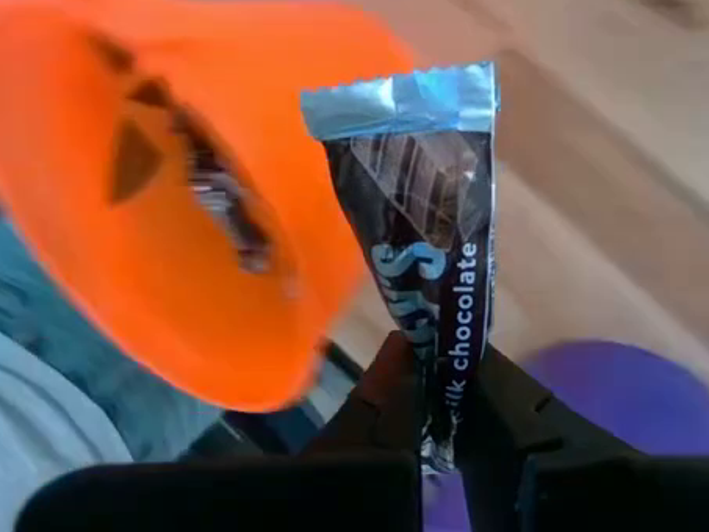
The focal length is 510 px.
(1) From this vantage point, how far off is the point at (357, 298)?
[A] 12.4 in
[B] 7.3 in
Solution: A
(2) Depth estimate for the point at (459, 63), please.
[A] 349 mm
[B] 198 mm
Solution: B
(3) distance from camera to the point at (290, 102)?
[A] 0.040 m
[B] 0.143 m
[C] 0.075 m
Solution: B
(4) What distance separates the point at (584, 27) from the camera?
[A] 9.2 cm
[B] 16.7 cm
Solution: B
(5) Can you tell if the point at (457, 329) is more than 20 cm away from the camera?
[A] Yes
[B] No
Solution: B
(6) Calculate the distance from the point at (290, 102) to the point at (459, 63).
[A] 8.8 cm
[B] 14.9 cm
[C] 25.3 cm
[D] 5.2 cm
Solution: A
